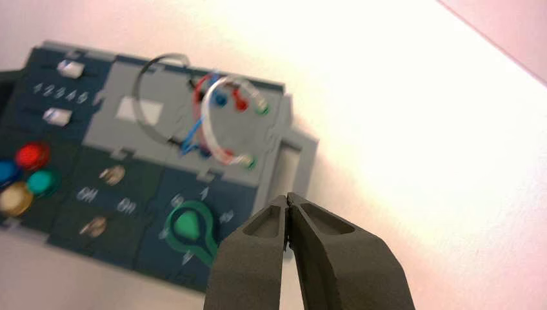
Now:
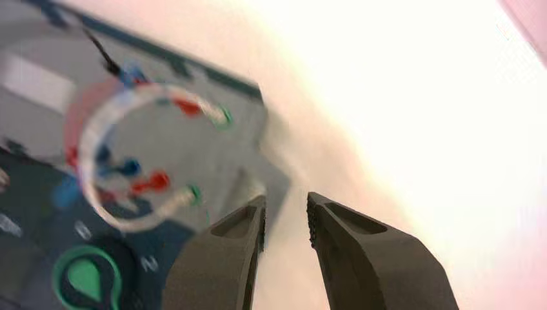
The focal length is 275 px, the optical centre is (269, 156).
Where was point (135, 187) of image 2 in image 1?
[214, 162]
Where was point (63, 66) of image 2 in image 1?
[156, 96]
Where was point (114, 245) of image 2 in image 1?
[201, 204]
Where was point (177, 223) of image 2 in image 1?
[243, 184]
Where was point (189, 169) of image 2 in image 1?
[247, 145]
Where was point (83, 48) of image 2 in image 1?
[168, 83]
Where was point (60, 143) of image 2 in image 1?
[158, 143]
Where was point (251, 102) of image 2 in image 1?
[281, 96]
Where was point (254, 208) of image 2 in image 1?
on the gripper
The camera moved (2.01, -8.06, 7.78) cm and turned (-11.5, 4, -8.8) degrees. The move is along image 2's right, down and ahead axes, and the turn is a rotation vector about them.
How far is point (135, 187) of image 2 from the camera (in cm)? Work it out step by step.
Same point in image 1: (214, 162)
Lens distortion: small
Without the rotation = (214, 162) rotated by (11.5, -4, 8.8) degrees = (197, 96)
Parallax in y = 96 - 187 = -91 px
Pixels from centre = 96 - 156 = -60 px
Depth = (focal length * move down - pixels from centre * move ahead) / parallax = (275 * (-8.06) - (-60) * 7.78) / (-91) = (-2216.5 - (-466.8)) / (-91) = -1749.7 / (-91) = 19.2 cm
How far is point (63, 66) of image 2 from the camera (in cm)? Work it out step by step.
Same point in image 1: (156, 96)
Lens distortion: small
Without the rotation = (156, 96) rotated by (11.5, -4, 8.8) degrees = (140, 11)
Parallax in x = 140 - 63 = 77 px
Pixels from centre = 140 - 269 = -129 px
Depth = (focal length * move right - pixels from centre * move ahead) / parallax = (275 * 2.01 - (-129) * 7.78) / 77 = (552.75 - (-1003.62)) / 77 = 1556.37 / 77 = 20.2 cm
